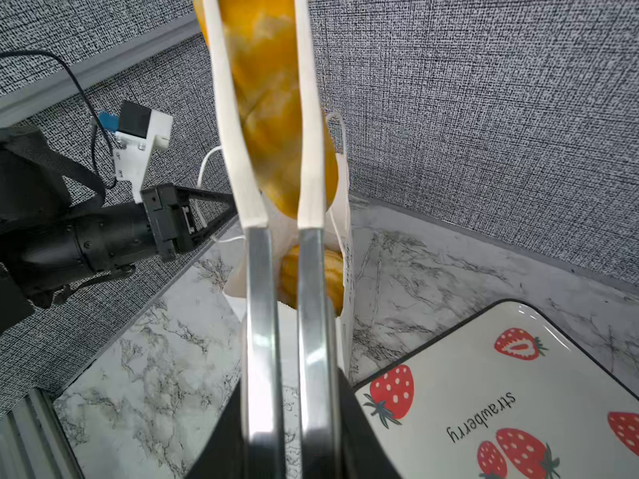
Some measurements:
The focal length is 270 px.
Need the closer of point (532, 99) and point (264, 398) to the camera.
point (264, 398)
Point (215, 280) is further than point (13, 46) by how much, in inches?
10.7 inches
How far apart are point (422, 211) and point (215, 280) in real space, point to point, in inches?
19.9 inches
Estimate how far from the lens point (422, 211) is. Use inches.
25.9 inches
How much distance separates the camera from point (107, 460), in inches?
15.8 inches
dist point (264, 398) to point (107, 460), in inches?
21.7 inches
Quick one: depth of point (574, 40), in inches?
13.8 inches
